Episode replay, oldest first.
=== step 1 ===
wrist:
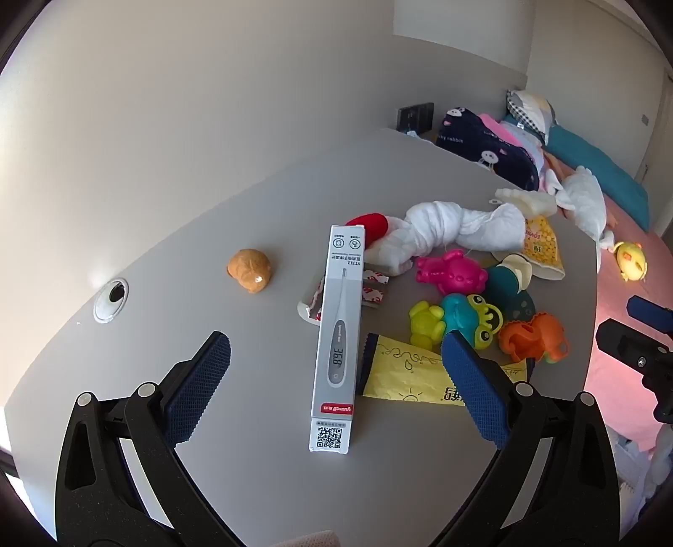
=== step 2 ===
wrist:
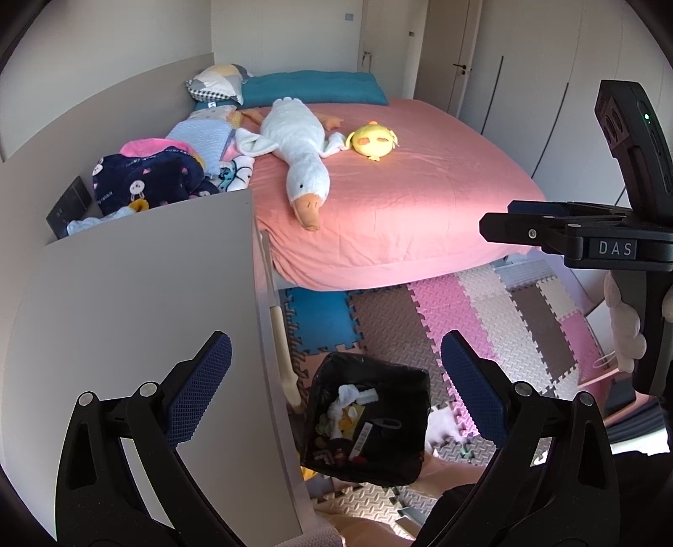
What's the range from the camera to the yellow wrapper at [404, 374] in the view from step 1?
16.9 centimeters
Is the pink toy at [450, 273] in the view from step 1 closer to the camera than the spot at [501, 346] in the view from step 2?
yep
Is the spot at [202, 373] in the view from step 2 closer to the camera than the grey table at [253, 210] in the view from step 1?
yep
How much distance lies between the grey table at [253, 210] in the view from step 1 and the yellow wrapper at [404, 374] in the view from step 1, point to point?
26.3 centimeters
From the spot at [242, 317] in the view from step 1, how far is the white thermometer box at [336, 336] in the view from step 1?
10.1 centimeters
